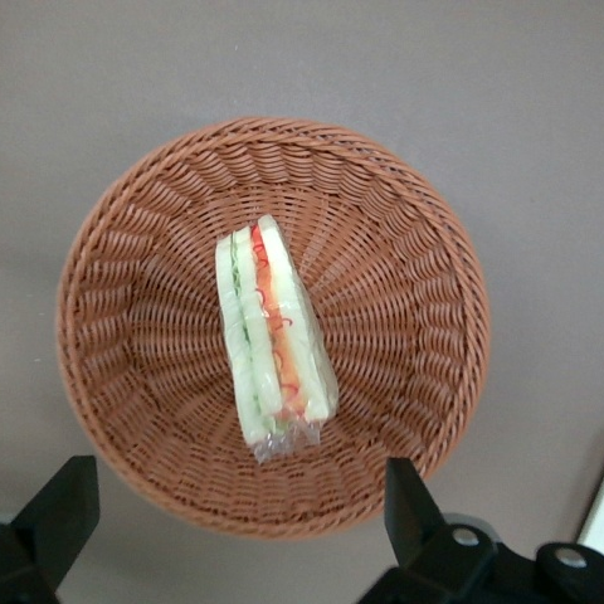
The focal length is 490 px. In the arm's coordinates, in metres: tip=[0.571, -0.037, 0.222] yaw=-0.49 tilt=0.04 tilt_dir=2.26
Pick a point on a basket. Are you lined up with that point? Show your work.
Basket: at (388, 267)
Going straight down, the gripper lands at: (265, 375)
Gap right in the image ≈ 0.085 m
Gap up in the image ≈ 0.052 m
Image right, in the arm's axes = (cos(yaw), sin(yaw)) = (cos(-0.49), sin(-0.49)) = (0.882, -0.471)
Image up, in the arm's axes = (-sin(yaw), cos(yaw)) = (0.471, 0.882)
Move = gap right × image right + gap up × image up = 0.085 × (0.882, -0.471) + 0.052 × (0.471, 0.882) = (0.099, 0.006) m
Goal = tip + move = (0.571, -0.037) + (0.099, 0.006) = (0.670, -0.031) m
Length of the move = √(0.099² + 0.006²) = 0.099 m
Lined up (within 0.02 m)? 0.099 ≥ 0.02, so no
